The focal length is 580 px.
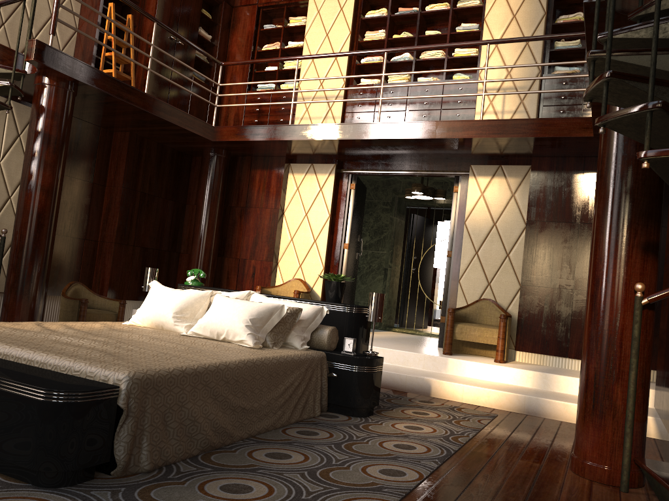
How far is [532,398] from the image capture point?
421 cm

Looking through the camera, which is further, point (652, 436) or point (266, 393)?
point (652, 436)

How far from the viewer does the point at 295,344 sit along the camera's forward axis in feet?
11.3

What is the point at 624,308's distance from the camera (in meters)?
2.71

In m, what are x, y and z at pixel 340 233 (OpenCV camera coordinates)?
(0.07, -0.19, 6.49)

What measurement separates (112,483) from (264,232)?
15.6 ft

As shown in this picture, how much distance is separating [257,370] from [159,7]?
497 centimetres

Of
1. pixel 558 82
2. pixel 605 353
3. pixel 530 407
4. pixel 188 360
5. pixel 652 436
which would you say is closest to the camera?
pixel 188 360

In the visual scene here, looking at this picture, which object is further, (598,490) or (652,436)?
(652,436)

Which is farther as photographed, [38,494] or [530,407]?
[530,407]

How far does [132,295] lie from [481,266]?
3797 millimetres

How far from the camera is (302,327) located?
3563 mm

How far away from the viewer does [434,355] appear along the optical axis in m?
5.02

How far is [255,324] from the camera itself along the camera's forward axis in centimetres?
327

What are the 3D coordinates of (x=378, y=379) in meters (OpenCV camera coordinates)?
(0.27, 0.80, 3.58)

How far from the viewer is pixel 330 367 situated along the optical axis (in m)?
3.53

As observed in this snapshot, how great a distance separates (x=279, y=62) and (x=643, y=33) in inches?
207

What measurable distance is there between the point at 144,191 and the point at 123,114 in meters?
1.14

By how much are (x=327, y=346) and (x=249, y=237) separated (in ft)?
11.0

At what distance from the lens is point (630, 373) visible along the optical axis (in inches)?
103

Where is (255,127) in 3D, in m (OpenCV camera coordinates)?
(-0.83, -1.29, 6.08)

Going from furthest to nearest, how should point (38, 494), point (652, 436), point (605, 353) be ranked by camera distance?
point (652, 436), point (605, 353), point (38, 494)

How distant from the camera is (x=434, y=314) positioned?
775cm
